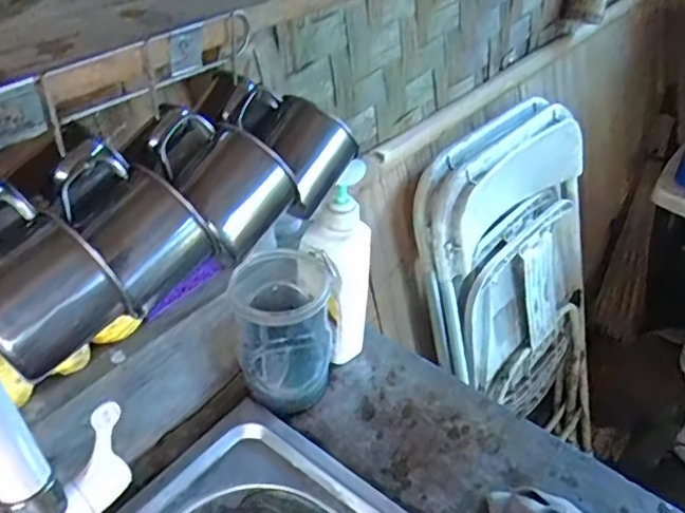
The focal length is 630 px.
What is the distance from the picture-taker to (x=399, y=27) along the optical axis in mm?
904

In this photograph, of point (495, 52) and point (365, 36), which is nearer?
point (365, 36)

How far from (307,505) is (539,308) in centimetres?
69.5

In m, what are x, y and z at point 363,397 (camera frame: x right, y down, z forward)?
(0.023, 0.154, 0.685)

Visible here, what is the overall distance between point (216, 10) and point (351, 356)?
432 mm

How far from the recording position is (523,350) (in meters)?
1.134

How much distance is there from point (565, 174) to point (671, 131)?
2.381ft

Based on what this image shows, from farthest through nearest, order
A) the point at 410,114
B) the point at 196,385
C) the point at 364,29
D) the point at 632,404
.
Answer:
the point at 632,404
the point at 410,114
the point at 364,29
the point at 196,385

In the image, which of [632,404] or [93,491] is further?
[632,404]

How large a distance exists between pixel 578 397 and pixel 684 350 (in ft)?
0.871

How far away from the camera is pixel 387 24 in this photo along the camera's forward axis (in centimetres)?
87.7

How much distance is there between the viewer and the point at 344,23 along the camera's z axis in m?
0.788

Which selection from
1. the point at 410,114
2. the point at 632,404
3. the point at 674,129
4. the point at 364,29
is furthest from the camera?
the point at 674,129

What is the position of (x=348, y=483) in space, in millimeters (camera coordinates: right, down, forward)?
(6, 216, 594)

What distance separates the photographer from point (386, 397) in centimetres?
68.5

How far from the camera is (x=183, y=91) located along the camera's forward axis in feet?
2.047

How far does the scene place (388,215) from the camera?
3.068 feet

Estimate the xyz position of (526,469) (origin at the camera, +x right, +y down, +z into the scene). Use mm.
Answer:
(184, 212, 623)

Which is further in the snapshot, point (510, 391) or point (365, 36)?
point (510, 391)

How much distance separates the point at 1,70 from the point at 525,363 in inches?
39.92

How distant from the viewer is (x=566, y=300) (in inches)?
50.60

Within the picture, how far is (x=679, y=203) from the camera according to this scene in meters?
1.461

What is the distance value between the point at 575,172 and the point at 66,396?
976 millimetres
